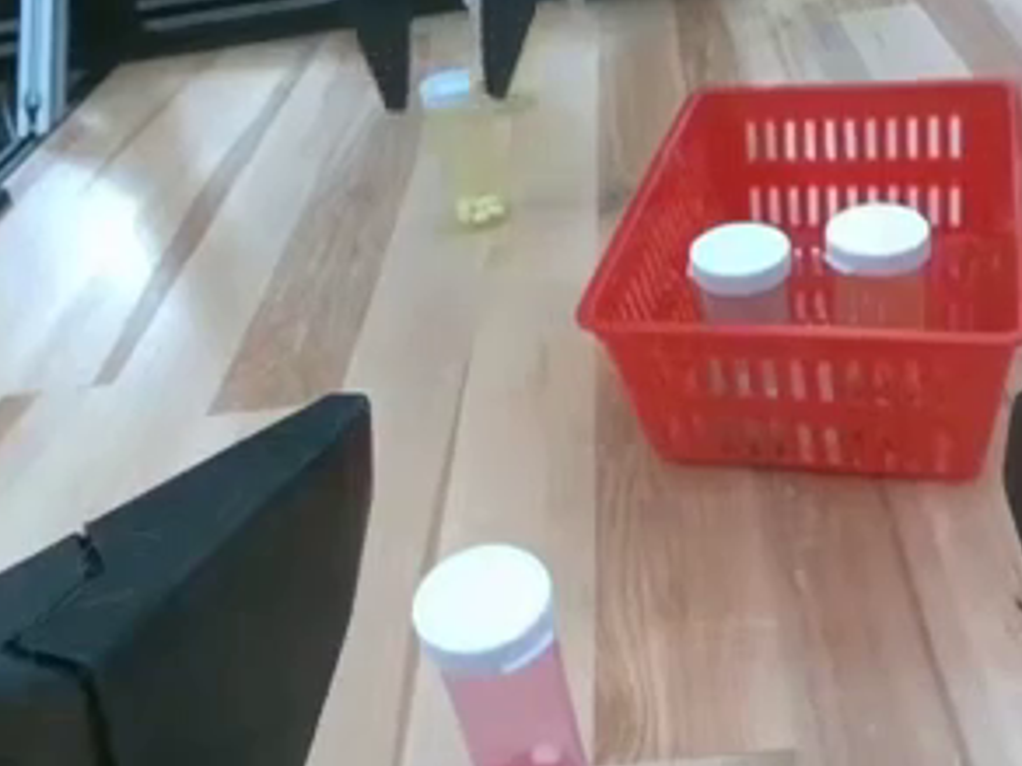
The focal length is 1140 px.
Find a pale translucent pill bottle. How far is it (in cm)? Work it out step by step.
Location: (740, 253)
Edge pixels: (691, 274), (789, 274)
Size in pixels = 789 - 691 = 98 px
True size ~ 2.5 cm
Depth = focal length * true size / size in pixels = 1140 * 2.5 / 98 = 29.1 cm
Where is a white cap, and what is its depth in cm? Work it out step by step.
Location: (484, 617)
Edge pixels: (414, 610), (551, 610)
Size in pixels = 551 - 414 = 137 px
True size ~ 2.5 cm
Depth = focal length * true size / size in pixels = 1140 * 2.5 / 137 = 20.8 cm
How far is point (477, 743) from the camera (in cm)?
21.8
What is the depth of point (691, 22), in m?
0.655
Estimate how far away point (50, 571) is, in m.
0.069
